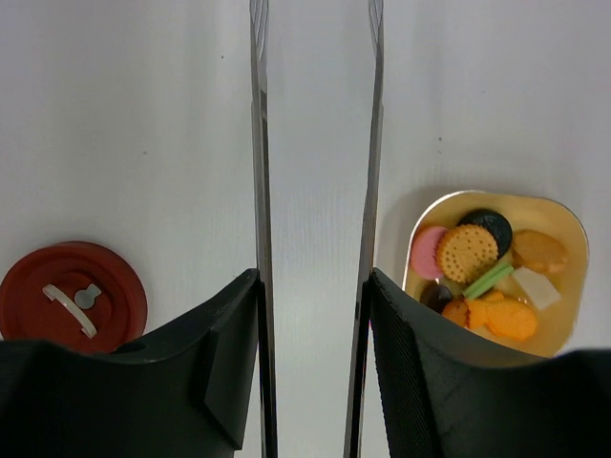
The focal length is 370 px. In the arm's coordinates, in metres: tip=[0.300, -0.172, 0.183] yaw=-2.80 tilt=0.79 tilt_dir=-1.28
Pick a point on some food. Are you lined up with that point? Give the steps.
Food: at (468, 252)
Where the gripper would land, going straight down: (305, 235)
Error right in the image: about 0.127 m
Error up in the image: about -0.012 m
Image right, in the arm's axes = (cos(yaw), sin(yaw)) = (cos(-2.80), sin(-2.80)) = (-0.942, -0.335)
Image up, in the arm's axes = (-sin(yaw), cos(yaw)) = (0.335, -0.942)
Move = error right * image right + error up * image up = 0.127 * (-0.942, -0.335) + (-0.012) * (0.335, -0.942) = (-0.124, -0.031) m
Target = tip + move = (0.300, -0.172) + (-0.124, -0.031) = (0.176, -0.203) m
Length of the move = sqrt((-0.124)^2 + (-0.031)^2) = 0.128 m
Lined up (within 0.02 m)? 0.128 >= 0.02, so no
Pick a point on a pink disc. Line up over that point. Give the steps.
Pink disc: at (423, 260)
Where the gripper would land, going straight down: (305, 235)
Error right in the image: about 0.094 m
Error up in the image: about -0.019 m
Image right, in the arm's axes = (cos(yaw), sin(yaw)) = (cos(-2.80), sin(-2.80)) = (-0.942, -0.335)
Image up, in the arm's axes = (-sin(yaw), cos(yaw)) = (0.335, -0.942)
Move = error right * image right + error up * image up = 0.094 * (-0.942, -0.335) + (-0.019) * (0.335, -0.942) = (-0.095, -0.014) m
Target = tip + move = (0.300, -0.172) + (-0.095, -0.014) = (0.205, -0.186) m
Length of the move = sqrt((-0.095)^2 + (-0.014)^2) = 0.096 m
Lined up already (within 0.02 m)? 0.096 >= 0.02, so no
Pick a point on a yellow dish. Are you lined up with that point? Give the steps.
Yellow dish: at (548, 217)
Where the gripper would land, going straight down: (305, 235)
Error right in the image: about 0.196 m
Error up in the image: about 0.015 m
Image right, in the arm's axes = (cos(yaw), sin(yaw)) = (cos(-2.80), sin(-2.80)) = (-0.942, -0.335)
Image up, in the arm's axes = (-sin(yaw), cos(yaw)) = (0.335, -0.942)
Move = error right * image right + error up * image up = 0.196 * (-0.942, -0.335) + 0.015 * (0.335, -0.942) = (-0.180, -0.080) m
Target = tip + move = (0.300, -0.172) + (-0.180, -0.080) = (0.120, -0.252) m
Length of the move = sqrt((-0.180)^2 + (-0.080)^2) = 0.197 m
Lined up (within 0.02 m)? 0.197 >= 0.02, so no
